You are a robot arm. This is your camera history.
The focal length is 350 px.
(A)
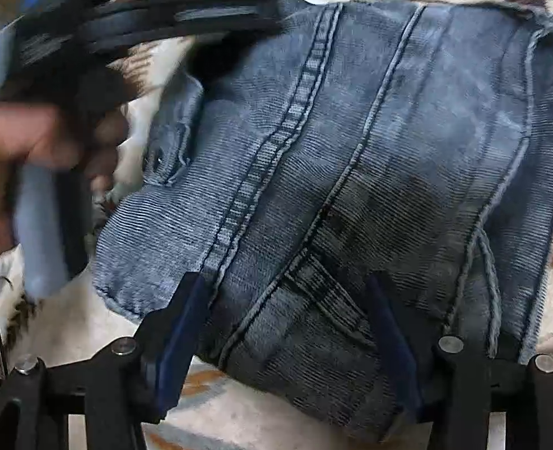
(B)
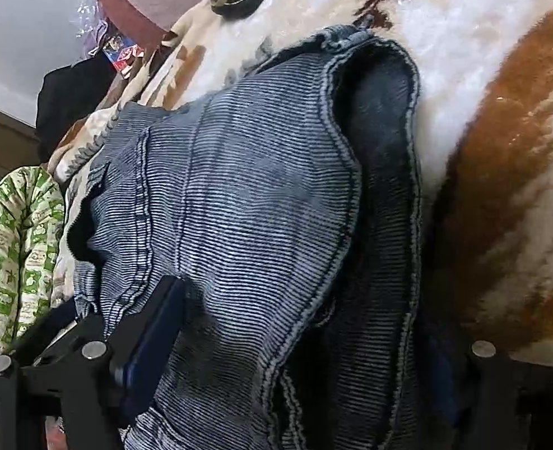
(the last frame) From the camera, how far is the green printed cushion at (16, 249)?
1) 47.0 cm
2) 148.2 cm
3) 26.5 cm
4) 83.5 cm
1
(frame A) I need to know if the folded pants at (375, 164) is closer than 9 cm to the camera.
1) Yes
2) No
2
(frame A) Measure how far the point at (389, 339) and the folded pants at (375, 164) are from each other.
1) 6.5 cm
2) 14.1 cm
1
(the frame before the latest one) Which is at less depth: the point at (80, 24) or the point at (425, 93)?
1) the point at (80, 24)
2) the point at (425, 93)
1
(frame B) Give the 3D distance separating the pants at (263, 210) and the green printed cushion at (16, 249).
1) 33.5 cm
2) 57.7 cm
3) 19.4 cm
2
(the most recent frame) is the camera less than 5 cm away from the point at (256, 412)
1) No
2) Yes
1
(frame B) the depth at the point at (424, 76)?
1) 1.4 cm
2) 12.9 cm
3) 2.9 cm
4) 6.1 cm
2
